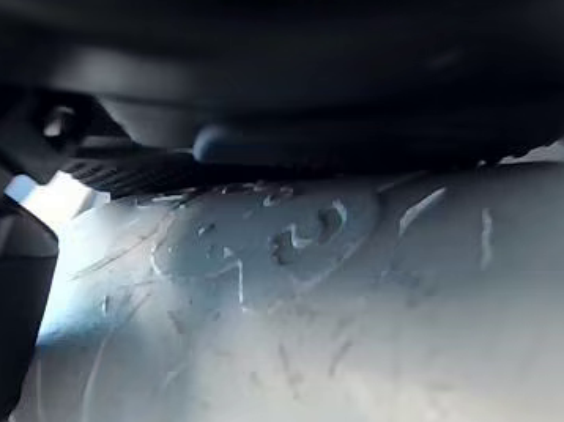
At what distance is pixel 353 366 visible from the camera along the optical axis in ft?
0.20

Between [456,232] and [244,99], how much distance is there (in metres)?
0.03

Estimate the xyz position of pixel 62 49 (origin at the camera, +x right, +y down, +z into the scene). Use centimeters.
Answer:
(-2.3, -1.6, 5.1)

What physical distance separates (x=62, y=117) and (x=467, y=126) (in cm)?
5.3

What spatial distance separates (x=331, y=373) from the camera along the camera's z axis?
61 millimetres

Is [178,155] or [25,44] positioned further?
[178,155]

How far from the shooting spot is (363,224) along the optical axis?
0.07 m

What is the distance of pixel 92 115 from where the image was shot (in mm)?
69

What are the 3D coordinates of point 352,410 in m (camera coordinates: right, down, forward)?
(0.009, 0.025, 0.057)

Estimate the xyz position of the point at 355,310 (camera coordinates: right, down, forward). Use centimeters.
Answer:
(1.0, 1.4, 6.5)

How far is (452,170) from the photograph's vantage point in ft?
0.24

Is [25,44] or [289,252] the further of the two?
[289,252]

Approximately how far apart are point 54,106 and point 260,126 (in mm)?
27

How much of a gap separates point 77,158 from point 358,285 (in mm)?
52

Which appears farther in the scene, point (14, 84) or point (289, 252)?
point (289, 252)

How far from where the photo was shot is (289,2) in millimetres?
49

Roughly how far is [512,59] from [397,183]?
0.02 meters

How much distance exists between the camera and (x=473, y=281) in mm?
60

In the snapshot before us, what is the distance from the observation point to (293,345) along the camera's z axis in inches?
2.60

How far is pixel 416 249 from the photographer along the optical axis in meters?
0.07

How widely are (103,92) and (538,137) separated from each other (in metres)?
0.06
